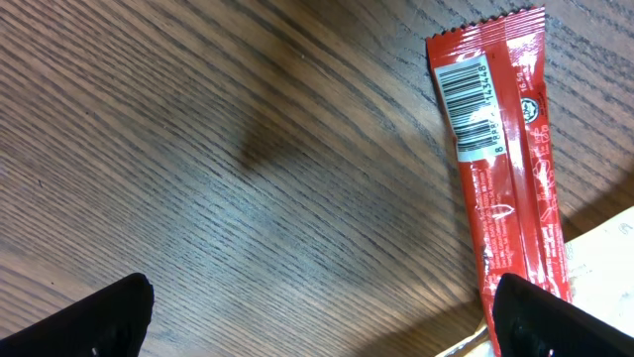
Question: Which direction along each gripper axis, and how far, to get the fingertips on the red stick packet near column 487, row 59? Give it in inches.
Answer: right: 2.2 inches / up: 2.4 inches / forward: 1.5 inches

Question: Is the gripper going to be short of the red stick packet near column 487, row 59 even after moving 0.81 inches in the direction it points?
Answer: yes

